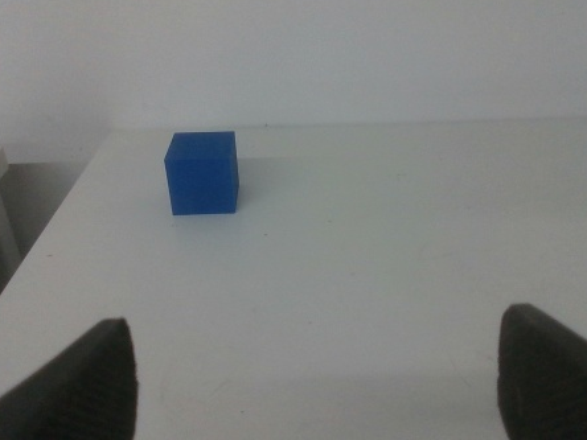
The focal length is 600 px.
[INFO] gripper opening for the blue cube: 2.2 inches
[INFO] the blue cube depth: 18.6 inches
